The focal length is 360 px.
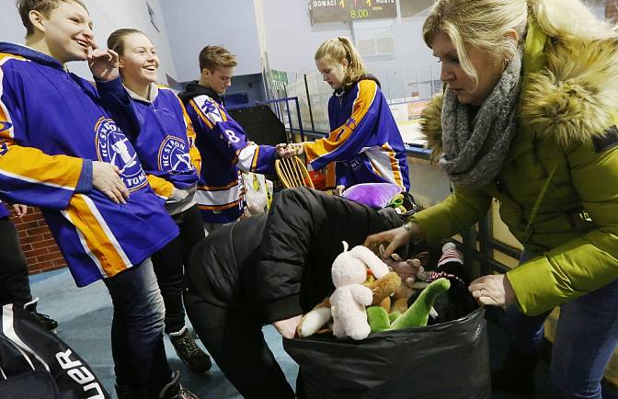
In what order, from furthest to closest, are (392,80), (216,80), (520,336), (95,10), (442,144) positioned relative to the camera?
(392,80), (95,10), (216,80), (520,336), (442,144)

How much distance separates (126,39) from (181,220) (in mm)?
810

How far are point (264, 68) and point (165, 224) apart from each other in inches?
507

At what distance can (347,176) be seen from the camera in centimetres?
202

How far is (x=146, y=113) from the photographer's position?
152 cm

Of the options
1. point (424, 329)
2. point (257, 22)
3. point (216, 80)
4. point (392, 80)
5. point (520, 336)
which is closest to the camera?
point (424, 329)

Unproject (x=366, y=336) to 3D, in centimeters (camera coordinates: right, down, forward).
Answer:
(11, 25, 67)

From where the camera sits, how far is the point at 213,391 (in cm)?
166

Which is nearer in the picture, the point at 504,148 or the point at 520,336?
the point at 504,148

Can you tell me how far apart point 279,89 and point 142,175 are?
738 cm

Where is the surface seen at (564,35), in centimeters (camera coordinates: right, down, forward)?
(49, -31, 66)

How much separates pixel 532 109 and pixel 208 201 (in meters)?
1.75

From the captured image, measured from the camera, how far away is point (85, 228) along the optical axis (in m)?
1.08

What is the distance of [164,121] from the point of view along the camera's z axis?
1.57m

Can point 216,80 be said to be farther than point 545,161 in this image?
Yes

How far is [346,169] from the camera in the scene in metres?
2.01

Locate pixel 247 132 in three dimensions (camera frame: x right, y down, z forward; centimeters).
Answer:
(-77, -85, 462)

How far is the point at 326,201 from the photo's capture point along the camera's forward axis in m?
0.88

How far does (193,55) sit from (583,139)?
13998 mm

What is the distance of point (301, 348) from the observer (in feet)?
2.36

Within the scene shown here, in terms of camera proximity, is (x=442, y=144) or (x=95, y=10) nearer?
(x=442, y=144)

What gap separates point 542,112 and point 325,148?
51.2 inches

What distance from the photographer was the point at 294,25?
10.8 metres
